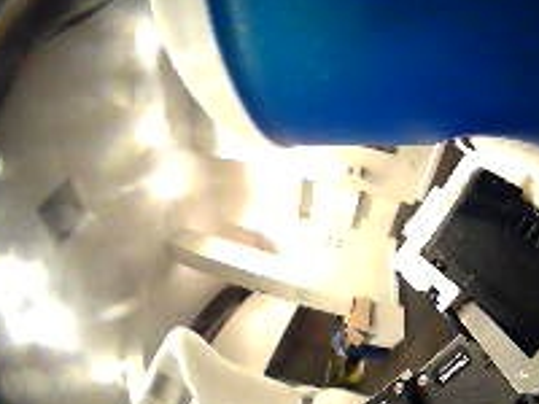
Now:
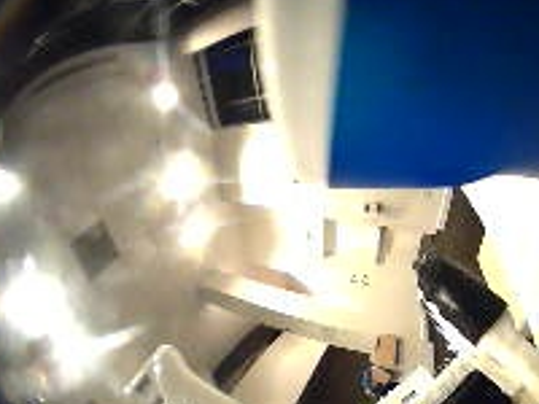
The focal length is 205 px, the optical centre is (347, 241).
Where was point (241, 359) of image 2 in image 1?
[212, 321]
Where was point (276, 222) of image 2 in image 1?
[249, 178]
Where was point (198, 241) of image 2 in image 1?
[167, 197]
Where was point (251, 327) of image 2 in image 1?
[220, 287]
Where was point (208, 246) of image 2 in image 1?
[178, 203]
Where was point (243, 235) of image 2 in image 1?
[215, 191]
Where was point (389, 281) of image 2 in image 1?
[365, 246]
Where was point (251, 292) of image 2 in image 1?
[223, 251]
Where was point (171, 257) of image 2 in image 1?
[139, 215]
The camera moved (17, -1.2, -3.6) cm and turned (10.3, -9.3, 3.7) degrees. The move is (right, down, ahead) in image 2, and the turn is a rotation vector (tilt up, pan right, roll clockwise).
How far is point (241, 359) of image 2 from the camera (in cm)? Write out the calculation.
In image 1: (212, 321)
Lens distortion: too large to triangulate
Depth by eye ~ 387.1 cm
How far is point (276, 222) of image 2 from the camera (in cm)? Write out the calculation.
In image 1: (249, 178)
Lens distortion: too large to triangulate
Depth by eye ~ 393.5 cm
